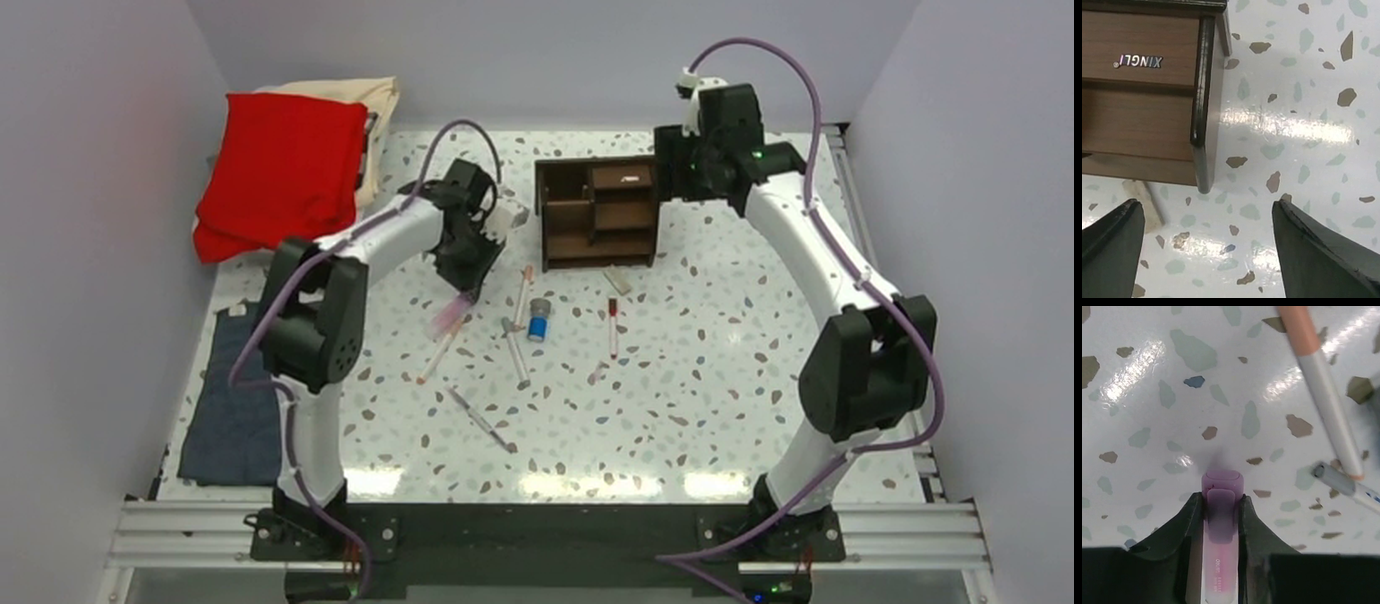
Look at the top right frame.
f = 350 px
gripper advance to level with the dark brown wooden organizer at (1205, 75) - 8 cm
